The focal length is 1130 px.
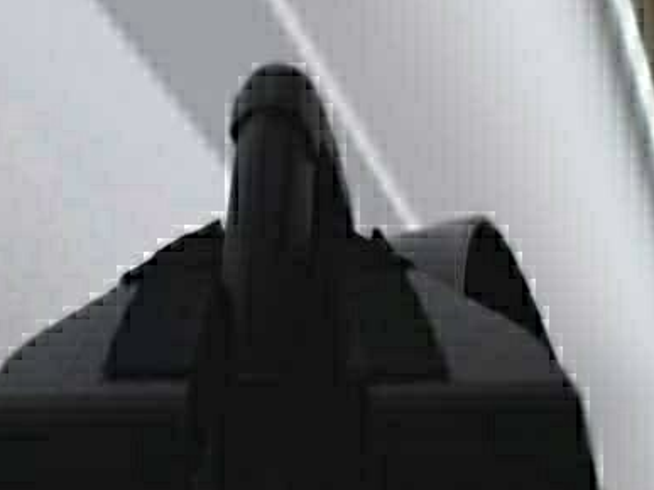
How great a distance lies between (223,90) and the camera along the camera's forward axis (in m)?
0.711

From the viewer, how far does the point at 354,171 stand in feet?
2.685

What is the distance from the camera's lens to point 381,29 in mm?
717

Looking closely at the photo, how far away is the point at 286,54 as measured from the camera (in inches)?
27.56
